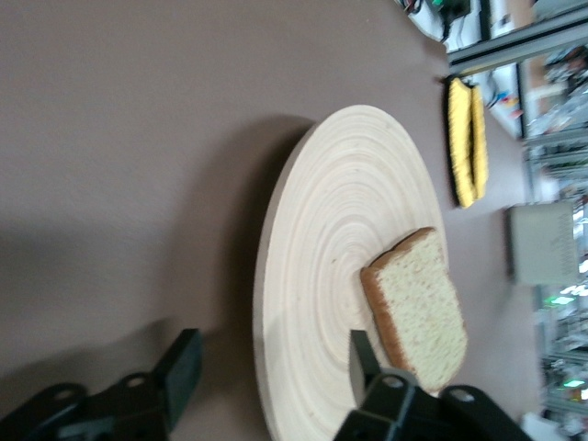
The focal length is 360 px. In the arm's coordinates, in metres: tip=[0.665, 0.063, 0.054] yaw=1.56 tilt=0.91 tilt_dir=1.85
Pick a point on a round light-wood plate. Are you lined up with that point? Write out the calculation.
Round light-wood plate: at (354, 192)
Going straight down, the gripper lands at: (200, 344)
Gap right in the picture ~ 0.139 m
Gap up in the picture ~ 0.108 m
Picture right, in the arm's axes = (cos(yaw), sin(yaw)) = (cos(1.56), sin(1.56)) = (0.011, 1.000)
Picture up, in the arm's axes = (-sin(yaw), cos(yaw)) = (-1.000, 0.011)
Move = gap right * picture right + gap up * picture up = 0.139 * (0.011, 1.000) + 0.108 * (-1.000, 0.011) = (-0.106, 0.140) m
New position = tip + move = (0.665, 0.063) + (-0.106, 0.140) = (0.559, 0.203) m
Distance to move = sqrt((-0.106)**2 + 0.140**2) = 0.176 m
Lined up (within 0.02 m)? 0.176 >= 0.02, so no
